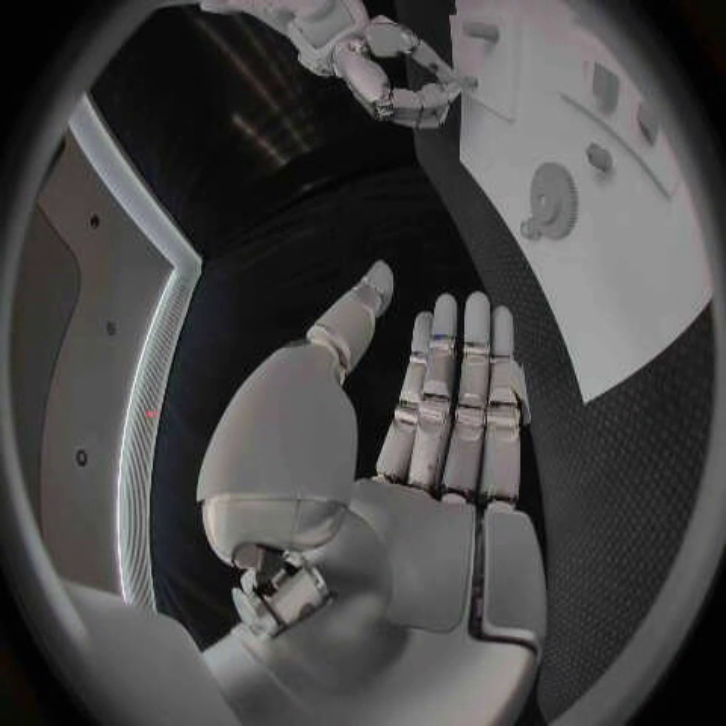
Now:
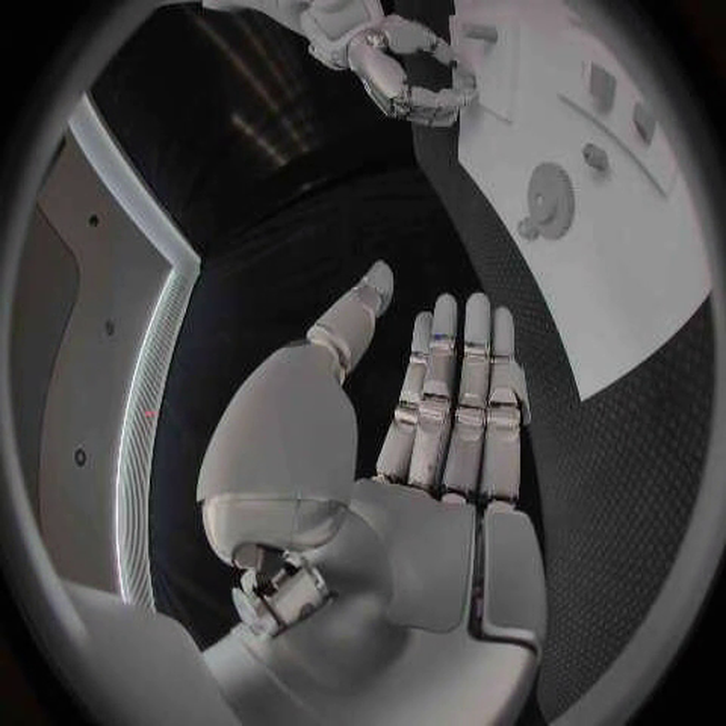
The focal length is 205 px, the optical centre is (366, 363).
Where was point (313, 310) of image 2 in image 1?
[314, 311]
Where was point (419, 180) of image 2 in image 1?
[420, 180]
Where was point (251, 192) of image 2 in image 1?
[252, 193]
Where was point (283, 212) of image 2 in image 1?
[284, 212]
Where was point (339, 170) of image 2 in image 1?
[340, 170]
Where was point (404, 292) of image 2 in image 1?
[404, 292]
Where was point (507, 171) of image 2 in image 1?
[508, 171]
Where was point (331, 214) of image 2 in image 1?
[332, 214]
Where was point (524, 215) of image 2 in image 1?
[526, 216]
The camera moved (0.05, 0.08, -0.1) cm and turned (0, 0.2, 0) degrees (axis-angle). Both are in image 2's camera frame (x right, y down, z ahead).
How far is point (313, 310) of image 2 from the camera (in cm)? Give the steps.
Same point in image 1: (314, 311)
Lens distortion: too large to triangulate
Depth by eye ≈ 78.4 cm
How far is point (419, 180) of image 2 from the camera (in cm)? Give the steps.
Same point in image 1: (420, 180)
Lens distortion: too large to triangulate
Depth by eye ≈ 87.7 cm
